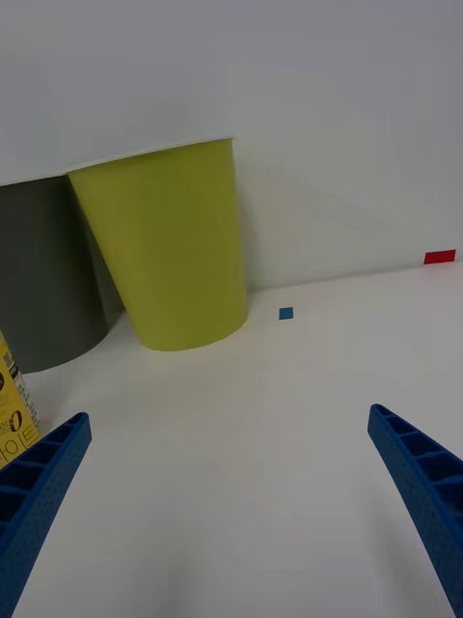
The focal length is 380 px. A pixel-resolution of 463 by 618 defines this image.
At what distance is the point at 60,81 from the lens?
50.4cm

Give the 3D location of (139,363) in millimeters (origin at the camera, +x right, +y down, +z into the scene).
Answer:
(-110, 65, 460)

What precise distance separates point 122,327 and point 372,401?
0.389 m

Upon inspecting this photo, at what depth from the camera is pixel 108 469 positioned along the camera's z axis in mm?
300

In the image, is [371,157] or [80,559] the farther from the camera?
[371,157]

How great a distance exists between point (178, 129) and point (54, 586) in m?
0.510

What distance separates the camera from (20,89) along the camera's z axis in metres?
0.511

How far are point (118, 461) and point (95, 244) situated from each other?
0.350 metres

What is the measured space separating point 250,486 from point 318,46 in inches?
19.77

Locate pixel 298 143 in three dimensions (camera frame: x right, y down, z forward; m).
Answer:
(0.094, -0.228, 0.517)

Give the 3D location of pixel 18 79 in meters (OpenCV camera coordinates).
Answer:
(-0.285, -0.311, 0.506)

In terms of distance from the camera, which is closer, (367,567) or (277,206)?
(367,567)

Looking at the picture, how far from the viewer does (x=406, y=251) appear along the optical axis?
1.887 ft

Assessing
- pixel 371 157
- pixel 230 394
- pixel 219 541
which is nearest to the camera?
pixel 219 541

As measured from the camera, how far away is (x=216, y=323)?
46.8 centimetres

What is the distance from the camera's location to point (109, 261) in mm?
456

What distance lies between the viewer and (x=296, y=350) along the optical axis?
41.9 centimetres

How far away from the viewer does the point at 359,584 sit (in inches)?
7.49

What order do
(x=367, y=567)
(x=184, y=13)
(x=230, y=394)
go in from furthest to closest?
(x=184, y=13) → (x=230, y=394) → (x=367, y=567)

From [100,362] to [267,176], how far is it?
343 mm

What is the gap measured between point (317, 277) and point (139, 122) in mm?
348

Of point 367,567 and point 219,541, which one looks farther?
point 219,541

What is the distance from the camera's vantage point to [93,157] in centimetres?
54.5
